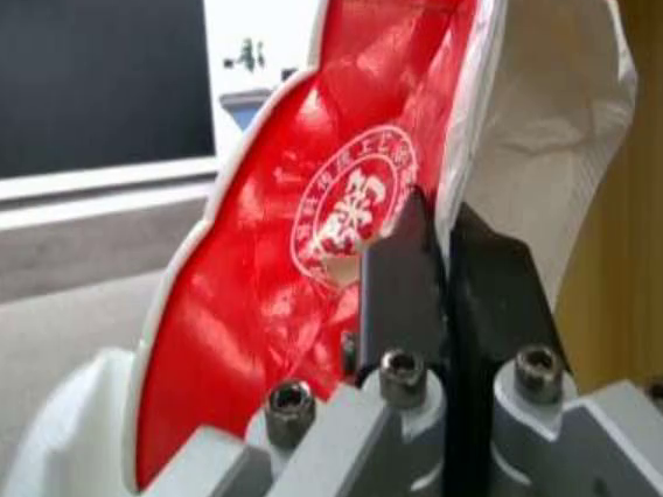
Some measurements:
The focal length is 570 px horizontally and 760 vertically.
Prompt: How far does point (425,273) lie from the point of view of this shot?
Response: approx. 0.111 m

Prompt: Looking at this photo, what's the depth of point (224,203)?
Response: approx. 0.169 m

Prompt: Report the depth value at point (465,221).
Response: approx. 0.126 m

